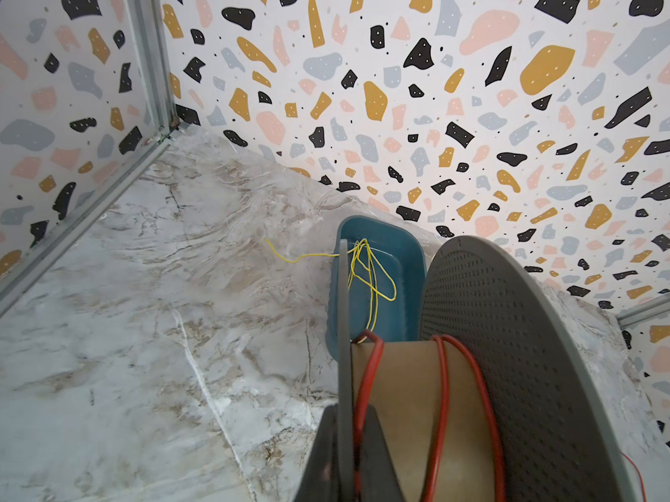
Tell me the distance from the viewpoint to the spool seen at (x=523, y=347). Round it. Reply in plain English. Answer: That's 9 cm.
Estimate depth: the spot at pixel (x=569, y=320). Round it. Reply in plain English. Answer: Close to 63 cm.
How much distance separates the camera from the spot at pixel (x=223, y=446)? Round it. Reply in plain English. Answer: Approximately 33 cm.
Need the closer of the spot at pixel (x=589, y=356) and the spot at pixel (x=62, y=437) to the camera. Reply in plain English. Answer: The spot at pixel (x=62, y=437), it seems.
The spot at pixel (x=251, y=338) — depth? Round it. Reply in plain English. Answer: 40 cm from the camera.
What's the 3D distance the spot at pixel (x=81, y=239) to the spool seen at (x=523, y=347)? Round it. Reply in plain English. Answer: Around 52 cm, point to point.
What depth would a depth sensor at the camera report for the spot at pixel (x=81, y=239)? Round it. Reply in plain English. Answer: 41 cm from the camera.
